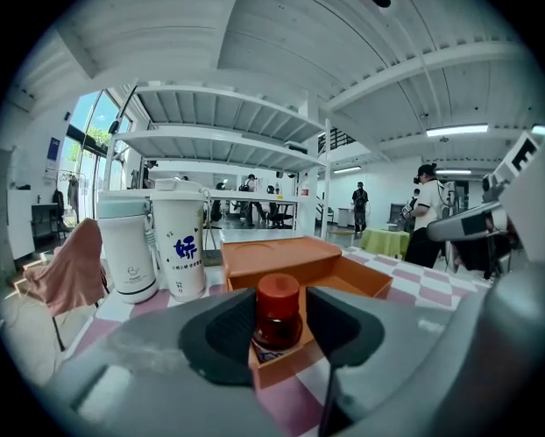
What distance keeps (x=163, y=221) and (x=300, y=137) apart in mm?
1778

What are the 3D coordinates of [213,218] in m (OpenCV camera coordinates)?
(-1.227, -0.011, 2.632)

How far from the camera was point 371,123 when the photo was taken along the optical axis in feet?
6.509

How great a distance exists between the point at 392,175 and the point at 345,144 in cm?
178.4

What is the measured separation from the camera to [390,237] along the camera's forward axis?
1.169 meters

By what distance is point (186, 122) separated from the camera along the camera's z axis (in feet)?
3.772

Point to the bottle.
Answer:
(277,317)

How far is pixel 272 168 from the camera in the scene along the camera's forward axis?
1.637 metres

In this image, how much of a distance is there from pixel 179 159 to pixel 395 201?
16.698ft

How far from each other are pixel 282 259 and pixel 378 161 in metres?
5.058

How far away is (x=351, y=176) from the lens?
14.069ft

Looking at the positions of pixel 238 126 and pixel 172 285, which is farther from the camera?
pixel 238 126

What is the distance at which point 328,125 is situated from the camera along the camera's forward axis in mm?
1257

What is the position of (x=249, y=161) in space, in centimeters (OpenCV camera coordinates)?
(-26.4, -63.7, 142.1)

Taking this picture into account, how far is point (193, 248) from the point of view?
0.179 metres

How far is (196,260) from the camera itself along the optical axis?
18.6cm

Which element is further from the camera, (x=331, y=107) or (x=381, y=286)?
(x=331, y=107)

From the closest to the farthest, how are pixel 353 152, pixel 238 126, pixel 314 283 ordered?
pixel 314 283 → pixel 238 126 → pixel 353 152
